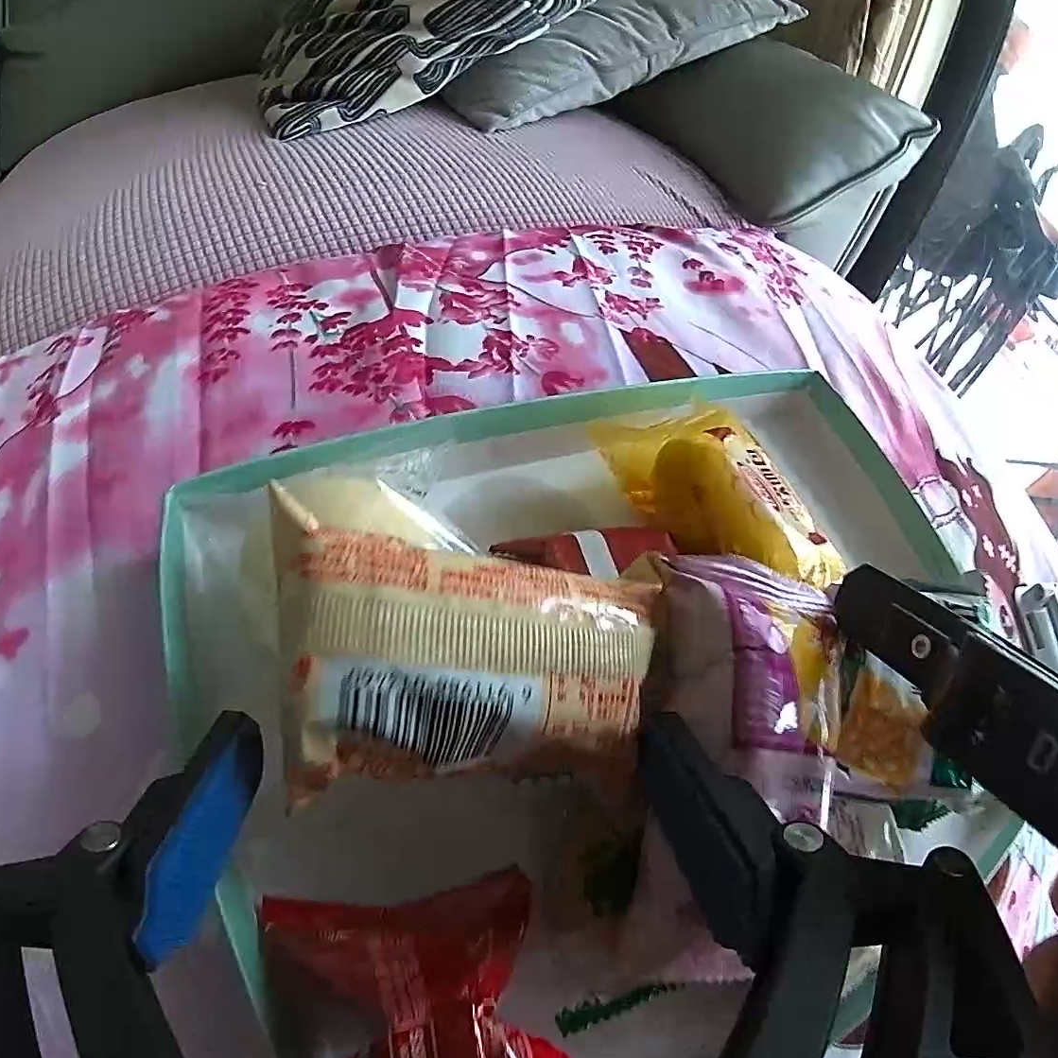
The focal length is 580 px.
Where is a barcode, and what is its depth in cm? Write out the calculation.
Pixel: (451, 720)
Endpoints: (337, 708), (507, 727)
Span in pixels = sqrt((507 - 337)^2 + (727 - 708)^2) = 171 px
True span ≈ 3.2 cm
Distance from the camera = focal length * true span / span in pixels = 580 * 3.2 / 171 = 10.9 cm
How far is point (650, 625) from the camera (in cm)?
12.2
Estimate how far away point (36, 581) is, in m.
0.18
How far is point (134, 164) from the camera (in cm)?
34.0
